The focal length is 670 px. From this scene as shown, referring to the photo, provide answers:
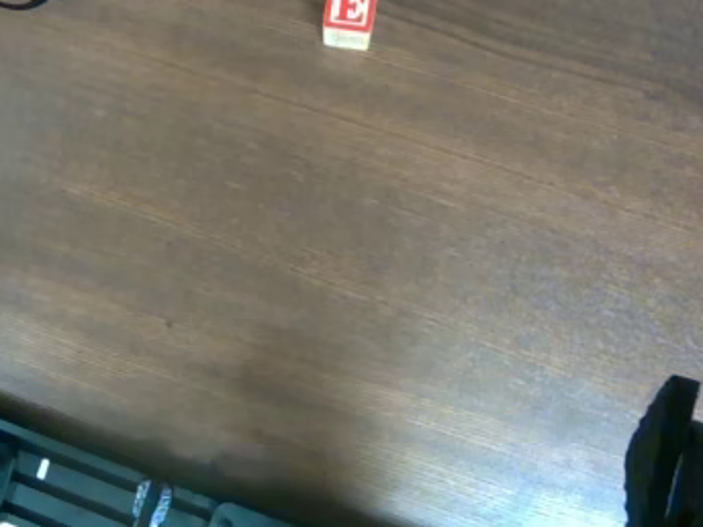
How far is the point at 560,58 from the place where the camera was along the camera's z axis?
44.4 centimetres

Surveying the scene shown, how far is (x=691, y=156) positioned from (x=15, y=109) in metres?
0.44

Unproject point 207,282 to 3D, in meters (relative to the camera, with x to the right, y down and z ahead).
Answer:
(-0.095, 0.013, 0.426)

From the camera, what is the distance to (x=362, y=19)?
408 millimetres

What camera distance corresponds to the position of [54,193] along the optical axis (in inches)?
16.69

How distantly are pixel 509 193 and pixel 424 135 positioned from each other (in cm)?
6.5

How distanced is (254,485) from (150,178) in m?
0.21

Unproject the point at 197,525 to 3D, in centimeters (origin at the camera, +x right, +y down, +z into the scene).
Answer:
(-9.4, 15.8, 40.0)

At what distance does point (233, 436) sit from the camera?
1.388 ft

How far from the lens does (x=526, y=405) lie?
0.43 metres

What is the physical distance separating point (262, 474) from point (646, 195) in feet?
0.98

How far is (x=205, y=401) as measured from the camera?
0.42m

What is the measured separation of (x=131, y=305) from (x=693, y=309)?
0.35 metres

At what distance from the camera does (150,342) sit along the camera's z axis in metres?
0.42

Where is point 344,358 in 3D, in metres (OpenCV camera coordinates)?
(-0.006, 0.060, 0.428)

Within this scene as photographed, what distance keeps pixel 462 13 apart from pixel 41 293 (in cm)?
33.6

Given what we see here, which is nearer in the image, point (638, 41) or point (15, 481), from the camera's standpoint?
point (15, 481)

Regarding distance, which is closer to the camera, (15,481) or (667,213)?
(15,481)

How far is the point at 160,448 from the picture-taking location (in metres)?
0.42

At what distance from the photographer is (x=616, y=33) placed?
0.45 metres
